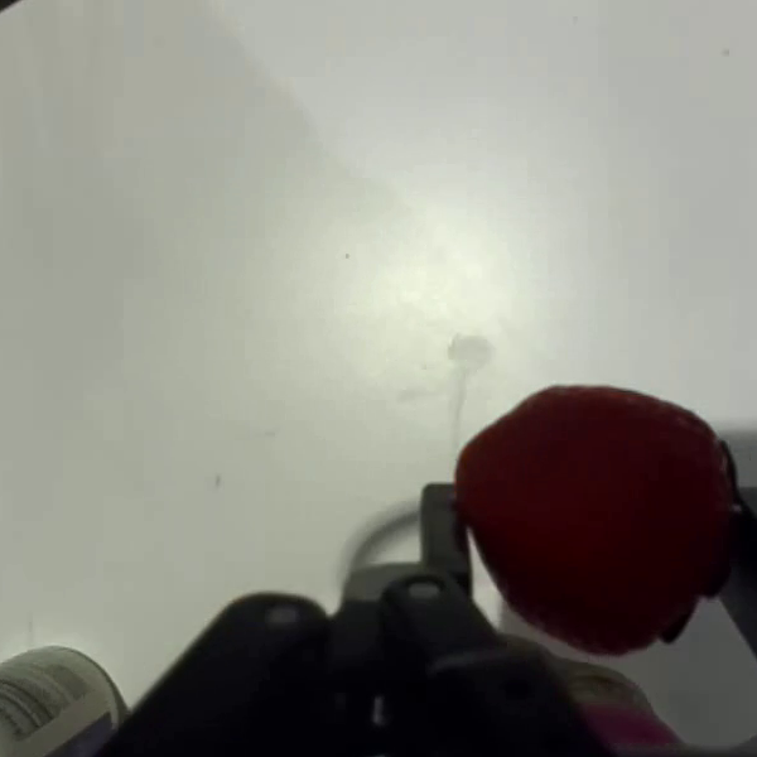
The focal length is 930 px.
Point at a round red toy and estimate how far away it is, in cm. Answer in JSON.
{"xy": [591, 512], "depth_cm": 14.5}
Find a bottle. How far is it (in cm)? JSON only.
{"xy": [11, 727], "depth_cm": 25.1}
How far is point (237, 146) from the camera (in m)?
0.290
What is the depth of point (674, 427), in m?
0.150
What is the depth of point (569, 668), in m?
0.273
